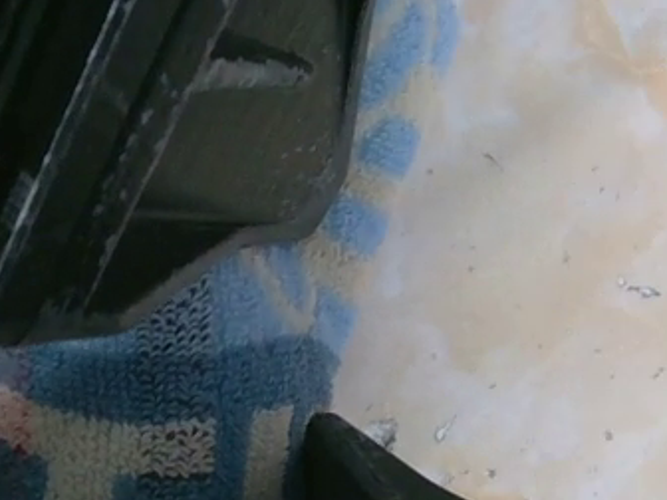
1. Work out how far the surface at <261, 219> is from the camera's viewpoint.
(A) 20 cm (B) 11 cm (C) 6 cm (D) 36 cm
(B)
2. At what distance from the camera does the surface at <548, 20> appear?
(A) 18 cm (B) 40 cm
(A)
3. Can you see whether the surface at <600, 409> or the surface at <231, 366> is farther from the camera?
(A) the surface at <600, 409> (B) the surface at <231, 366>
(A)
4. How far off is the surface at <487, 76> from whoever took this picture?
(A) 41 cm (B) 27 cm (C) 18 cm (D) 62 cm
(C)
